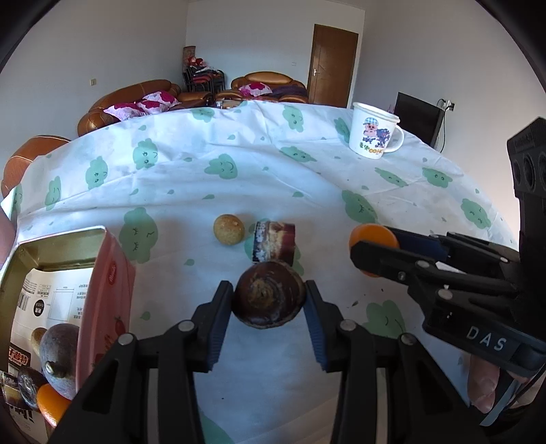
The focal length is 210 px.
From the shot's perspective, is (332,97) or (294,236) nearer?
(294,236)

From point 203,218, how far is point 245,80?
156.17 inches

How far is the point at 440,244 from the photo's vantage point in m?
0.105

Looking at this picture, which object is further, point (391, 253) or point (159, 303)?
point (159, 303)

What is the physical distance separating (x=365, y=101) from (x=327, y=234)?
3.888 metres

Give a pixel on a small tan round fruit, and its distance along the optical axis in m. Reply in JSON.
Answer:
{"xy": [229, 229], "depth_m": 0.165}

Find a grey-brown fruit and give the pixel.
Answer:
(60, 355)

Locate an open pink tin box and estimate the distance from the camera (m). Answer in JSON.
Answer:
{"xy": [106, 290], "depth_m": 0.100}

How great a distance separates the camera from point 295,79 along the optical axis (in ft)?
10.652

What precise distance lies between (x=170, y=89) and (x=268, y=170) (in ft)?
11.613

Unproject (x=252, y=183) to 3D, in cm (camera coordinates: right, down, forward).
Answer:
(-1.8, -6.1, 24.6)

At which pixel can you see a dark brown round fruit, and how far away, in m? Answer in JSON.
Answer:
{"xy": [270, 301], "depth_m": 0.103}

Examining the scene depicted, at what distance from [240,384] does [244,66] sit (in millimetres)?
4565

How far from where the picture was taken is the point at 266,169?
0.269 meters

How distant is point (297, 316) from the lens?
13.5 cm

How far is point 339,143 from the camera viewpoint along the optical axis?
386 millimetres

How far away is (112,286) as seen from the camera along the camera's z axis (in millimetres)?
107

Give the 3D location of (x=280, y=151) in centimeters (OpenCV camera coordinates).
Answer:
(2.2, -13.6, 32.5)

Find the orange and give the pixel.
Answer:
(374,237)

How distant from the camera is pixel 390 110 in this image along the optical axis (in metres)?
1.715

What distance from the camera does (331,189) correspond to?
23.4cm

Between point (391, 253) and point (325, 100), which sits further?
point (325, 100)
